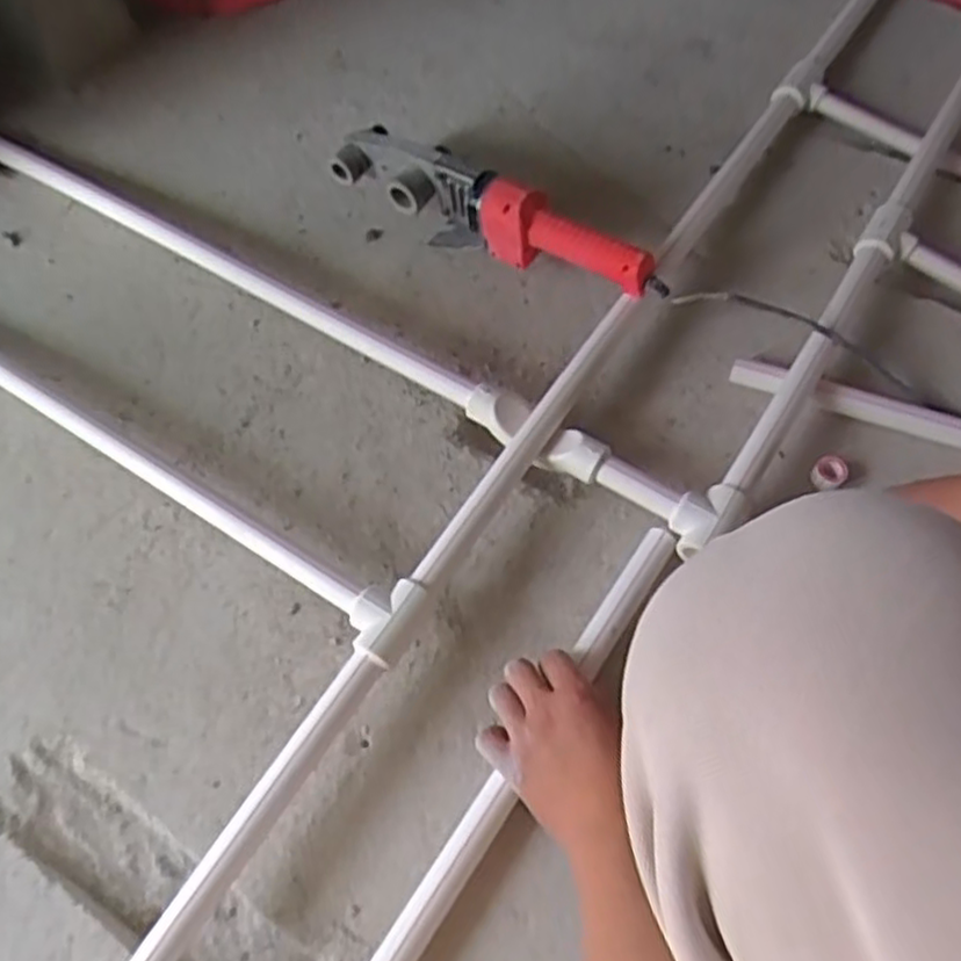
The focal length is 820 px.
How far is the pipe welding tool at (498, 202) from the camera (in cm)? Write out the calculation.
Edges: (342, 144), (665, 293)
Physical span parallel to the image plane ≈ 34.3 cm
Apparent span = √((665 - 342)² + (293 - 144)²) = 356 px
Depth = focal length · physical span / apparent span = 820 · 34.3 / 356 = 79.0 cm
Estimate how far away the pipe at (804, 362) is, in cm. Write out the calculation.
Edges: (877, 250), (736, 489)
Physical span parallel to the image plane ≈ 24.6 cm
Apparent span = √((877 - 736)² + (489 - 250)²) = 277 px
Depth = focal length · physical span / apparent span = 820 · 24.6 / 277 = 72.8 cm
